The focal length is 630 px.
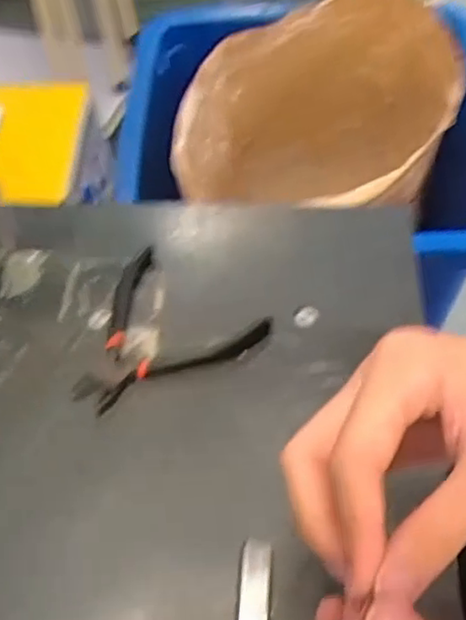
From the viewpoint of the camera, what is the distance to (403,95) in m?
0.989

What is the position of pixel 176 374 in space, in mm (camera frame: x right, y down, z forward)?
(-34, 40, 379)

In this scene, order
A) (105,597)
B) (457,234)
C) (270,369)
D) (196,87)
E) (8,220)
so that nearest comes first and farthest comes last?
(105,597)
(270,369)
(8,220)
(457,234)
(196,87)

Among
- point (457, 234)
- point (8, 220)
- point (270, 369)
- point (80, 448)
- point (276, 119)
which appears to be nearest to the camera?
point (80, 448)

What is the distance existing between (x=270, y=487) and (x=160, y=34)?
831 millimetres

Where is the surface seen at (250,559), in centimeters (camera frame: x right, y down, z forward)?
(0.9, 12.6, 30.1)

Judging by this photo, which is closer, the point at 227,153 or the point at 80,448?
the point at 80,448

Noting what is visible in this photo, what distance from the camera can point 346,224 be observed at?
1.619ft

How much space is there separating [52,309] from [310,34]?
640 millimetres

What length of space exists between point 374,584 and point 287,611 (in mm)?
119

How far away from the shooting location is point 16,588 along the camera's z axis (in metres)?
0.304

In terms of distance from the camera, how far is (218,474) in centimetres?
33.2

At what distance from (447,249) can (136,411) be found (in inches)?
17.37

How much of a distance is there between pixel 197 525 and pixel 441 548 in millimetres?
150

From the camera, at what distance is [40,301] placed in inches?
16.50

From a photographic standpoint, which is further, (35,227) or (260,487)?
(35,227)

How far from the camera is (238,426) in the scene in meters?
0.358

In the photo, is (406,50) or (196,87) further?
(406,50)

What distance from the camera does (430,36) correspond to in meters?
0.950

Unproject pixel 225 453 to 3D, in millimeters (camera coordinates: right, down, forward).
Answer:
(-4, 81, 343)

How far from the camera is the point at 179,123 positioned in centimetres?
84.4

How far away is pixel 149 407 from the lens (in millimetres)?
364

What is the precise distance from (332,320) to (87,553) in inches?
8.18
